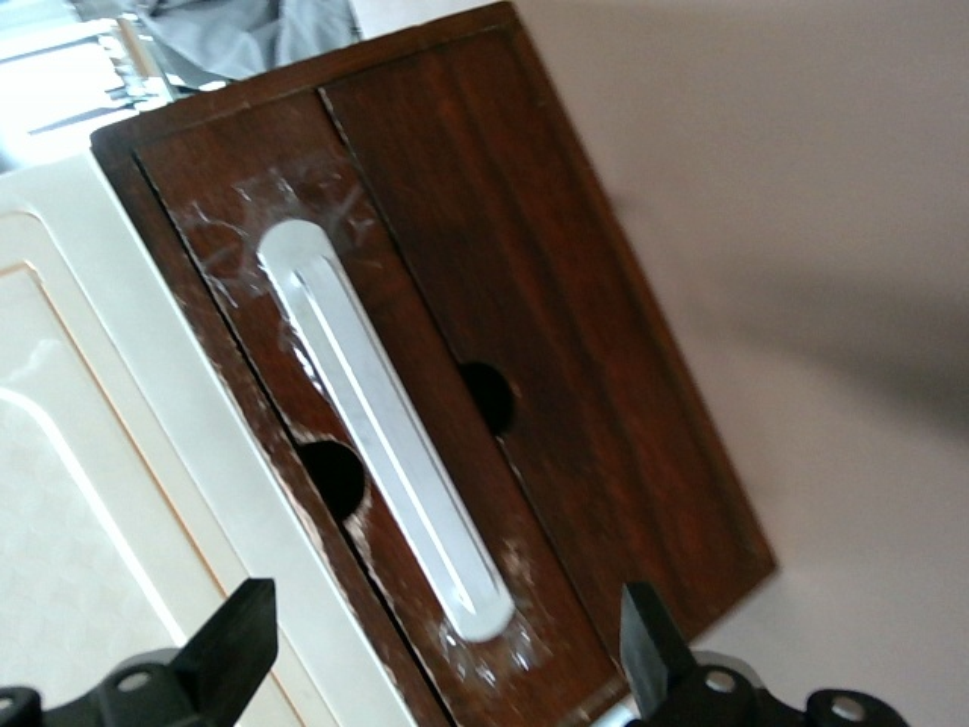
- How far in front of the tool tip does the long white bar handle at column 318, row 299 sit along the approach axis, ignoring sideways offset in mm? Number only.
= 103
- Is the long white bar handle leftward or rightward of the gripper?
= left
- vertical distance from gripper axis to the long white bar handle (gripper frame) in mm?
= up 68
